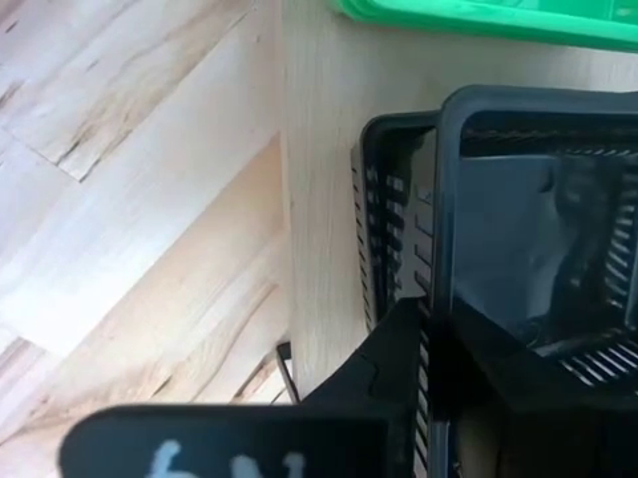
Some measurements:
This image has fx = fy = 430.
<question>Calculate the end-effector-frame translation, excluding approach, that aligns the gripper with the green basket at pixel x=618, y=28. Use mm.</question>
<answer>66 mm right / 71 mm up.</answer>
<question>How far in front of the tool tip does the green basket sit along the approach axis, ignoring sideways offset? Use mm.</question>
<answer>55 mm.</answer>
